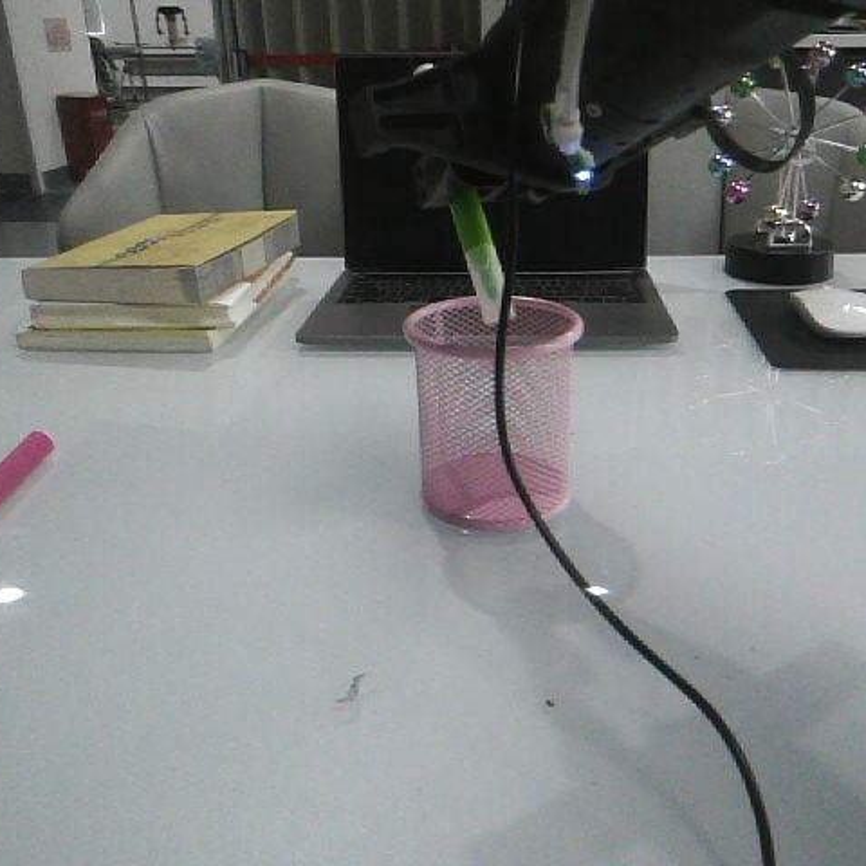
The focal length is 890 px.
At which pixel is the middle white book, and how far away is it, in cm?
(230, 309), 70.1 cm
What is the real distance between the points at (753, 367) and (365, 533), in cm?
33.9
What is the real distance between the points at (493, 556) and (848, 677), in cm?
16.8
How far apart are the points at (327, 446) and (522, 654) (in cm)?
23.0
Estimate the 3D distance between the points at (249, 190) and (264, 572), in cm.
95.1
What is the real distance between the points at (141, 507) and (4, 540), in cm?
6.5
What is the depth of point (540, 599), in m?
0.399
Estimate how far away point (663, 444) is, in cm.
54.2
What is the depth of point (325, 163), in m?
1.222
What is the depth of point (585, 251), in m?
0.879
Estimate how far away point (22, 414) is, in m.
0.587
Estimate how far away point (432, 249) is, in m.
0.883
